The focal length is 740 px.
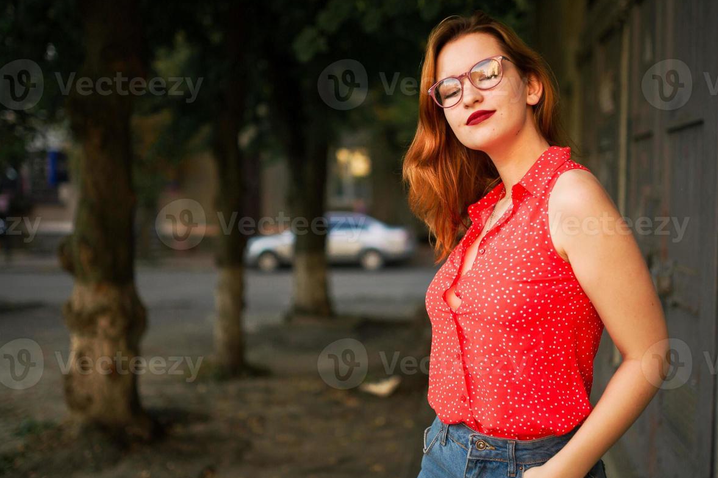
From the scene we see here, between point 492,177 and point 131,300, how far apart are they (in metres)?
4.10

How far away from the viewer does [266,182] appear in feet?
99.7

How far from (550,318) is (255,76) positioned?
31.0 ft

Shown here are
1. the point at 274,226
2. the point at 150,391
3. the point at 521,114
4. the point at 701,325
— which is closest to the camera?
the point at 521,114

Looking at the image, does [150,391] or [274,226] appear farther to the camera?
[274,226]

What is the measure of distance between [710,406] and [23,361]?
8.74 meters

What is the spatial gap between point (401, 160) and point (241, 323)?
258 inches

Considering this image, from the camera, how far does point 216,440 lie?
615cm

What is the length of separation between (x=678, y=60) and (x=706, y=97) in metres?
0.61

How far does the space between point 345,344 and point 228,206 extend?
3480mm

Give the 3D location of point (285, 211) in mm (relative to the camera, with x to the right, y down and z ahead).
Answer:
(-2882, -1081, 29164)

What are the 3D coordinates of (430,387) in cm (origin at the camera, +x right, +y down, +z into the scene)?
(19, 39, 195)

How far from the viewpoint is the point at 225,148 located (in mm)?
8341

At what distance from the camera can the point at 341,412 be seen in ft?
23.8

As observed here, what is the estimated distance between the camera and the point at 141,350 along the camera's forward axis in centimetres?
1026

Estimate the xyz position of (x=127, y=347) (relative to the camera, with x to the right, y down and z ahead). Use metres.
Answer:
(-1.74, 0.82, 5.60)

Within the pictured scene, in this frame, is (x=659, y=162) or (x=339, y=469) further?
(x=339, y=469)

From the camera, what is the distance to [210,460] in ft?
18.6

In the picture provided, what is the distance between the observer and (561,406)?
5.36ft

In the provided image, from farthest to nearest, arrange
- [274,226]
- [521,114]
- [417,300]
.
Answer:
[274,226]
[417,300]
[521,114]

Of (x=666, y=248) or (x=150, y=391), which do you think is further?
(x=150, y=391)

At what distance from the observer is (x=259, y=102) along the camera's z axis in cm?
1215

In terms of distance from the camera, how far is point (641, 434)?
167 inches
